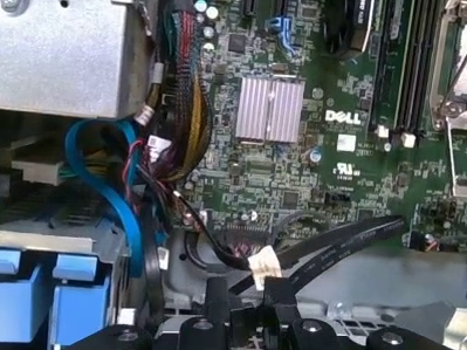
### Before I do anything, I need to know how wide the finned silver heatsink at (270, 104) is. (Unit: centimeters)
about 4.2 cm

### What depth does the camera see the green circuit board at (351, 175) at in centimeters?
about 33.5 cm

